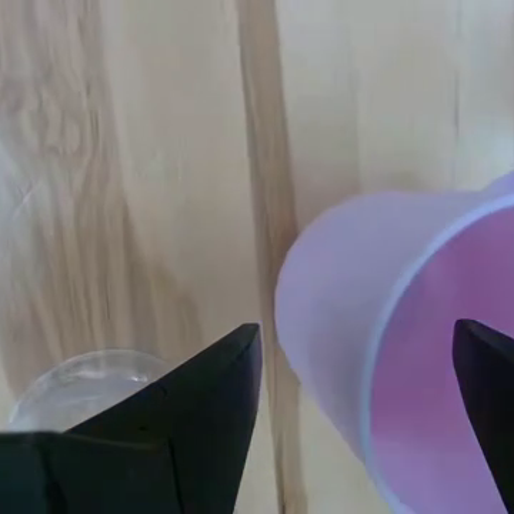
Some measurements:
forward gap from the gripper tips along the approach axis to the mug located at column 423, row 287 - 7.5 cm.
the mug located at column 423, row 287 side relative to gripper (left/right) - Right.
